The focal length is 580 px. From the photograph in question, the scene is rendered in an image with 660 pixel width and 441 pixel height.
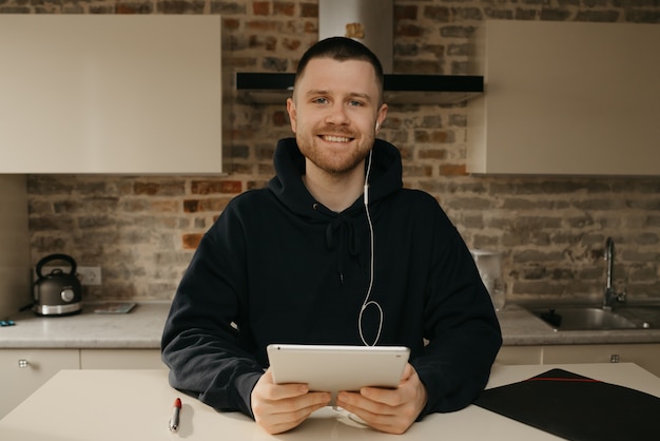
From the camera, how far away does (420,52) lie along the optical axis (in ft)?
9.39

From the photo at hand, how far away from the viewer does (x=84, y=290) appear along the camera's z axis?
2896 mm

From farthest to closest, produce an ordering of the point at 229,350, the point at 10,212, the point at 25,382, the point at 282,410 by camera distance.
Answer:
the point at 10,212 → the point at 25,382 → the point at 229,350 → the point at 282,410

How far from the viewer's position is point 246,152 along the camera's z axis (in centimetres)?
287

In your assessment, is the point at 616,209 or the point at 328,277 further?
the point at 616,209

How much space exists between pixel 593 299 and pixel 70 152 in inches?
103

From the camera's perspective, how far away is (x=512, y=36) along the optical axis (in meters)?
2.50

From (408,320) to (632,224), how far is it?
6.56 feet

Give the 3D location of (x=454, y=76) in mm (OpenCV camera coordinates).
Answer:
(512, -589, 2355)

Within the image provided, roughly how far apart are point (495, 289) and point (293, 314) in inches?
59.6

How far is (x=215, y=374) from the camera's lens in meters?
1.17

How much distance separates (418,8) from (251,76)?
105cm

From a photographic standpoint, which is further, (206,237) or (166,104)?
(166,104)

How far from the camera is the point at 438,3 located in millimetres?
2846

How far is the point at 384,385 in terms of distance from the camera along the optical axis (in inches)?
40.3

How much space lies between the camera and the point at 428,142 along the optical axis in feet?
9.54

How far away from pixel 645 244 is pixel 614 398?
2.09 m

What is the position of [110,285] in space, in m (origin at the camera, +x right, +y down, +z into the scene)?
(-1.11, 0.33, 2.90)

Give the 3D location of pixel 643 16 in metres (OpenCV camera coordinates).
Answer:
(1.58, -1.03, 2.90)

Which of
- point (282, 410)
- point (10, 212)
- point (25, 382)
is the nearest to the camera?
point (282, 410)

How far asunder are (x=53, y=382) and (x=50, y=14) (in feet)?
6.22

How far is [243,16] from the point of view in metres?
2.81

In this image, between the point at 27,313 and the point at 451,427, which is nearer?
the point at 451,427
